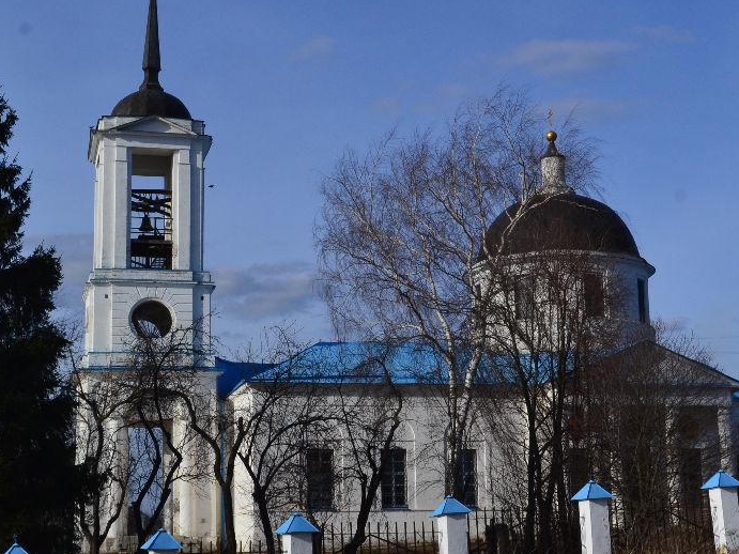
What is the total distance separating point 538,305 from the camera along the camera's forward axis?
21159 millimetres

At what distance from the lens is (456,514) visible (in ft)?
49.3

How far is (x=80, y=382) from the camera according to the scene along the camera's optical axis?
86.2 ft

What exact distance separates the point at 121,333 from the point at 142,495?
697cm

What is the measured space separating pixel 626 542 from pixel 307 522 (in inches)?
168

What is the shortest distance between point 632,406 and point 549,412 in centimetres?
261

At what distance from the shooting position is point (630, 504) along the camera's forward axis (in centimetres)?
2031

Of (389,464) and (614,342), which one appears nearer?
(614,342)

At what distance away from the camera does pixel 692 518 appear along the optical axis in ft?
63.9

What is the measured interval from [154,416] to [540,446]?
9327 mm

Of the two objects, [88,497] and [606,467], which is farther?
[606,467]

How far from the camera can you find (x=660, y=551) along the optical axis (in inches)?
571

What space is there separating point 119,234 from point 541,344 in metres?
12.2

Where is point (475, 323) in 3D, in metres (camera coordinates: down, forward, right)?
(0.85, 21.69, 1.92)

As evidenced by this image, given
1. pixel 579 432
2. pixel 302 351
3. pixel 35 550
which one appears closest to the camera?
pixel 35 550

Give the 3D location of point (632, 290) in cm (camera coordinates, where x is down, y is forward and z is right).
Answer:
(35, 3081, 678)

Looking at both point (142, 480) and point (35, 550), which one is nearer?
point (35, 550)

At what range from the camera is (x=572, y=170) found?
75.8 feet

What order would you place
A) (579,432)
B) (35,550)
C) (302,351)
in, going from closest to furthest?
(35,550) → (579,432) → (302,351)

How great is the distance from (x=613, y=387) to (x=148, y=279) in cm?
1198

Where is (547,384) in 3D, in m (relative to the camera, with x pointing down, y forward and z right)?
(1.98, 21.94, 3.26)

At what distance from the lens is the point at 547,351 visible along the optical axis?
21510mm

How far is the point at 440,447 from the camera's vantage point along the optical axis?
30.3m
